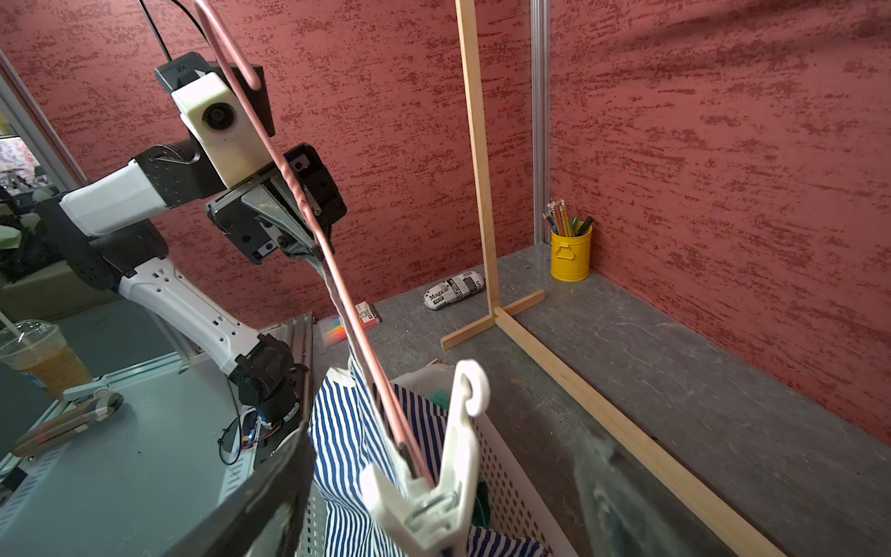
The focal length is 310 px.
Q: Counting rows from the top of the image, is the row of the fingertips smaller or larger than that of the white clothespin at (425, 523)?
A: smaller
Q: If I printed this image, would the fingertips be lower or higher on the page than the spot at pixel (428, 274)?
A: lower
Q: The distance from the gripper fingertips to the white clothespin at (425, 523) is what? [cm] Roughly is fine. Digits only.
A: 2
